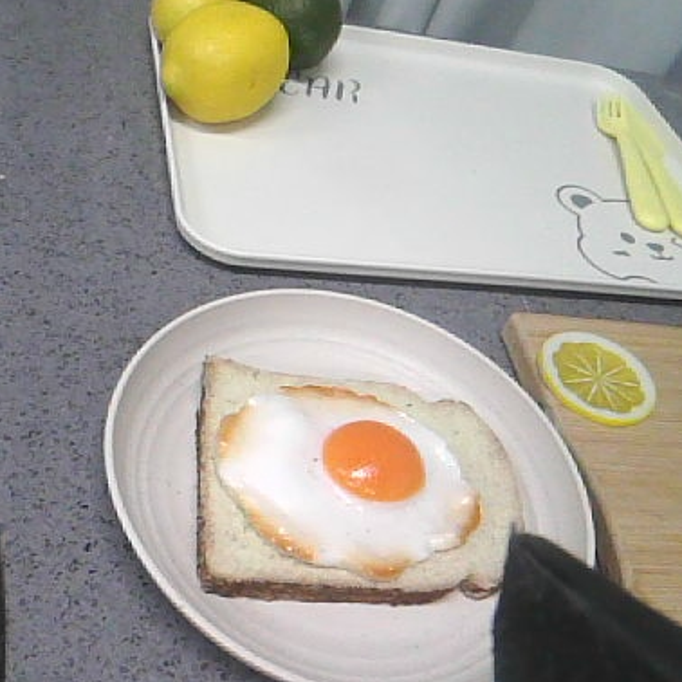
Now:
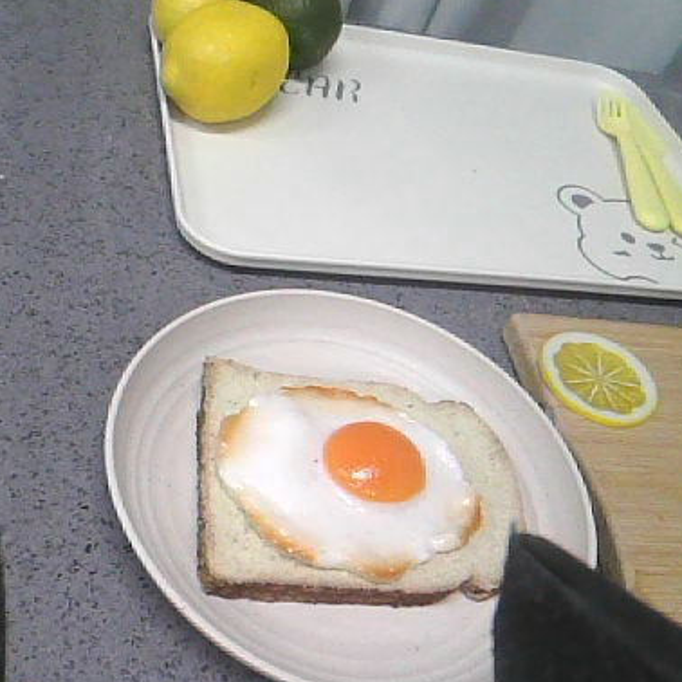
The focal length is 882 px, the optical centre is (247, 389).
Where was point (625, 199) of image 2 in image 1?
[624, 199]
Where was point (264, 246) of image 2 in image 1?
[263, 246]
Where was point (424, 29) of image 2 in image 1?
[424, 30]
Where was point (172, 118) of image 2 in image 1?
[172, 118]
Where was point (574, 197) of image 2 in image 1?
[574, 197]
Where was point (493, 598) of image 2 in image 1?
[492, 597]
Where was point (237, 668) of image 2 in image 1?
[236, 666]
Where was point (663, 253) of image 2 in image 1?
[662, 253]
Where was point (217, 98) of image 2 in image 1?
[217, 98]
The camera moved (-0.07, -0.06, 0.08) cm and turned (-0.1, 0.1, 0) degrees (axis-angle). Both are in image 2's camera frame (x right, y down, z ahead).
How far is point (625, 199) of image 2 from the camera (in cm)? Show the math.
In image 1: (624, 199)
Lens distortion: small
Without the rotation = (624, 199) rotated by (0.1, -0.1, 0) degrees = (622, 198)
Shift in x = 622 − 625 = -3 px, too small to triangulate
Depth by eye ≈ 58.3 cm
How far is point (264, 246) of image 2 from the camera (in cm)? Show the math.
In image 1: (263, 246)
Lens distortion: small
Without the rotation = (263, 246) rotated by (0.1, -0.1, 0) degrees = (261, 244)
Shift in x = 261 − 264 = -3 px, too small to triangulate
Depth by eye ≈ 46.8 cm
